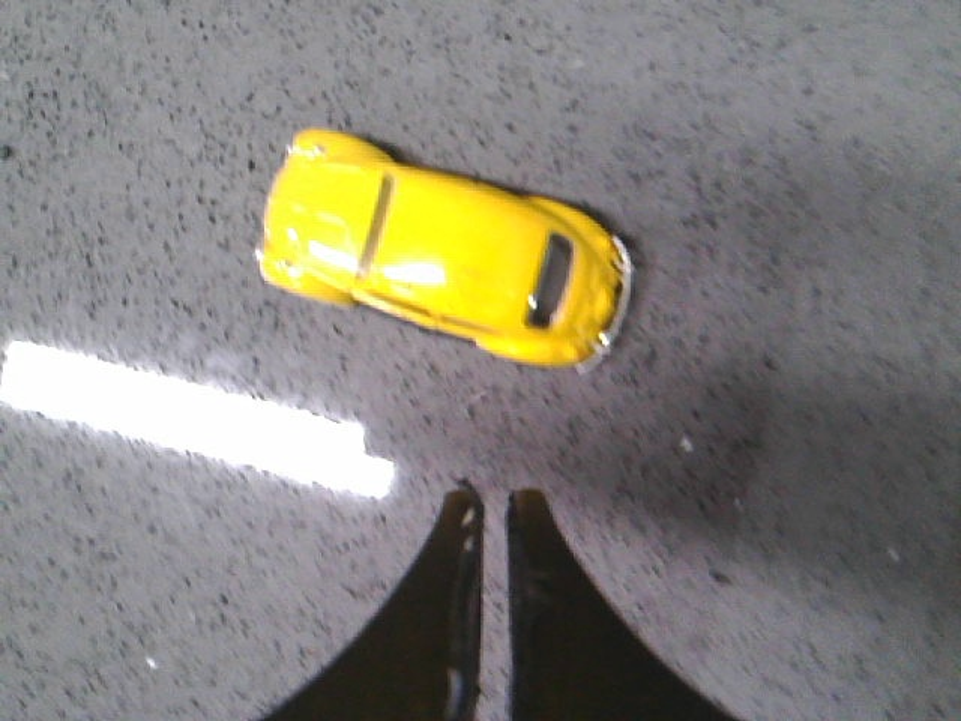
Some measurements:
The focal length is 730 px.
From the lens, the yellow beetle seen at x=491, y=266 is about 19.0cm away.
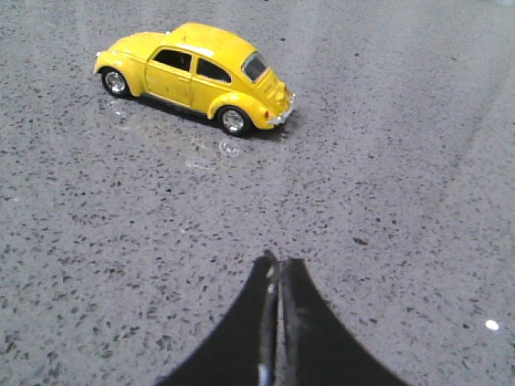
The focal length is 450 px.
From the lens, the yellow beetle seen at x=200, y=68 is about 22.5cm away.
